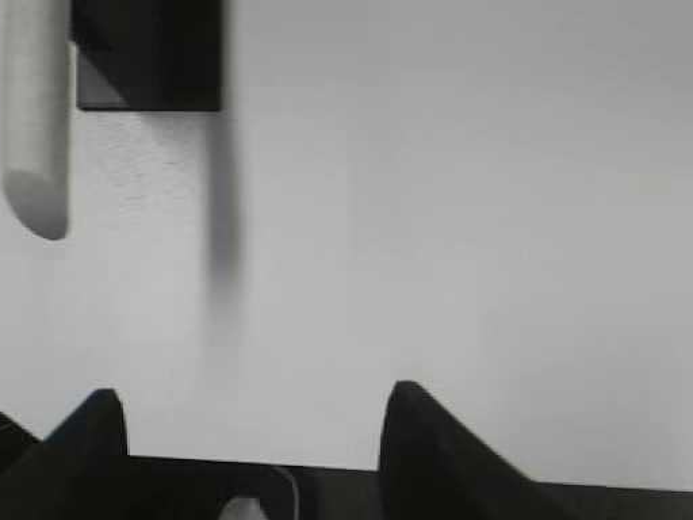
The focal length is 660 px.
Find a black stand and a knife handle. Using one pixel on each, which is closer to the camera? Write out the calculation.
Black stand: pixel (149, 54), depth ≈ 32.7 cm
Knife handle: pixel (35, 123), depth ≈ 20.9 cm
Depths: 20.9 < 32.7
Answer: knife handle
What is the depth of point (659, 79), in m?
0.33
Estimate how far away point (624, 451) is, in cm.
32.5
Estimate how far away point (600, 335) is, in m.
0.33
